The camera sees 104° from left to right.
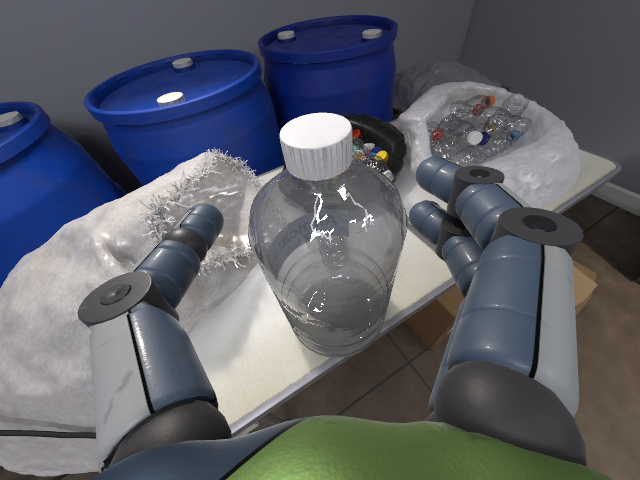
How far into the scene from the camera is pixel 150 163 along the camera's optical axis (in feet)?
2.42

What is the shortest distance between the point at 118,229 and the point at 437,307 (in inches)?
35.46

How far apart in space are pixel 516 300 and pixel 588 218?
2029mm

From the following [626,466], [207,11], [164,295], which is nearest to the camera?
[164,295]

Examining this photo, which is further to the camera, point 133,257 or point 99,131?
point 99,131

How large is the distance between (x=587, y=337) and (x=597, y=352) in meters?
0.06

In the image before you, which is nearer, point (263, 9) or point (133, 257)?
point (133, 257)

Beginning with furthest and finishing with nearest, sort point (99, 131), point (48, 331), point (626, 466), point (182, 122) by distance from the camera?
point (99, 131)
point (626, 466)
point (182, 122)
point (48, 331)

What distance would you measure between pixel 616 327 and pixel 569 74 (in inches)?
52.88

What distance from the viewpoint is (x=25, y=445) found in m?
0.46

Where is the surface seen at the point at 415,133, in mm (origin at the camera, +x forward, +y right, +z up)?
(704, 270, 301)

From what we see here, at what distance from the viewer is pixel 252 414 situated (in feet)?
1.28

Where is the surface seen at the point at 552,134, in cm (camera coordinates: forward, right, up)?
(65.0, 60.6, 27.5)

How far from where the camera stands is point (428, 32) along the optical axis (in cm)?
158.7

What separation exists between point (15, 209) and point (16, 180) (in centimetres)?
7.2

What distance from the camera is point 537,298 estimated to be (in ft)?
0.15

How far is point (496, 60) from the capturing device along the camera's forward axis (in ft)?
5.44

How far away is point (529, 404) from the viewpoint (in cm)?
3.5

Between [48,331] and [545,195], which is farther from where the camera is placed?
[545,195]

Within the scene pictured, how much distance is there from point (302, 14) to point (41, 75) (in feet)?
3.55

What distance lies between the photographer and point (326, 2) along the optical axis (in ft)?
3.96

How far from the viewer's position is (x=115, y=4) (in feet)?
2.92

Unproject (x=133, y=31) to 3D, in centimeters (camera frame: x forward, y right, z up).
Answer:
(95.3, -71.2, 79.6)
